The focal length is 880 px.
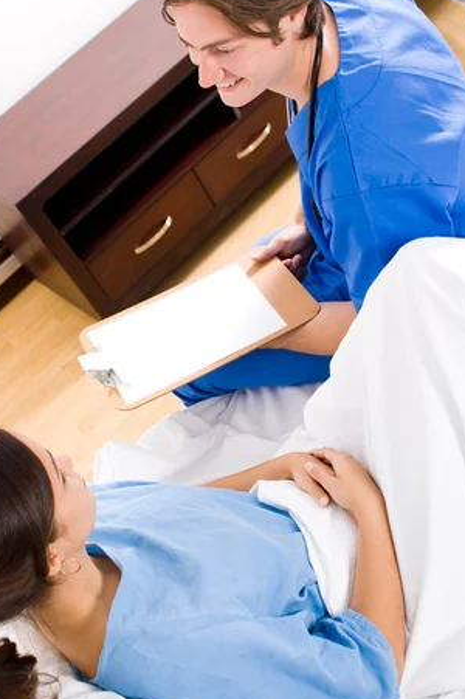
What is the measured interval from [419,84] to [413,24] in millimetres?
166

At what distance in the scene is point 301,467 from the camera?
4.07ft

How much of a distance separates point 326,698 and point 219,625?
0.14 meters

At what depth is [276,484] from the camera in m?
1.24

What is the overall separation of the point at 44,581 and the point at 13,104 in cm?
191

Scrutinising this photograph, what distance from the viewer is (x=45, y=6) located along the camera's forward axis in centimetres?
253

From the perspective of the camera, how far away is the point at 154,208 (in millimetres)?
2354

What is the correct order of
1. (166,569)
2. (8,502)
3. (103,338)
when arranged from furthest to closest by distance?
1. (103,338)
2. (166,569)
3. (8,502)

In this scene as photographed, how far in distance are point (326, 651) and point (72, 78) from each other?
186 cm

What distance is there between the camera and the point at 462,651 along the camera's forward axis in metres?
1.03

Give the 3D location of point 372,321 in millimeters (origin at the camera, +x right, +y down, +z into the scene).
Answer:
(190, -38, 1183)

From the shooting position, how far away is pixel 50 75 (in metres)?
2.49

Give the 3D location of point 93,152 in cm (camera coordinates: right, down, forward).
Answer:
(-35, -49, 218)

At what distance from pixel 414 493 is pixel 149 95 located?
4.84ft

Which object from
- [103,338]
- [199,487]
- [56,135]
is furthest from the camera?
[56,135]

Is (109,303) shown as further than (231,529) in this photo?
Yes

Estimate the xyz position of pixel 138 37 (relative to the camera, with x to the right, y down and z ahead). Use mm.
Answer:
(-264, -878, 2440)

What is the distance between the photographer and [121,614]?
1016mm

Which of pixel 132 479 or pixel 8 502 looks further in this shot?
pixel 132 479

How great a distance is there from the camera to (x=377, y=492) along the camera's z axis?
1155 millimetres

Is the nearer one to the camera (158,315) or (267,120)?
(158,315)

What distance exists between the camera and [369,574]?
109cm

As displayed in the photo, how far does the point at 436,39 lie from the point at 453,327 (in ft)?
1.79
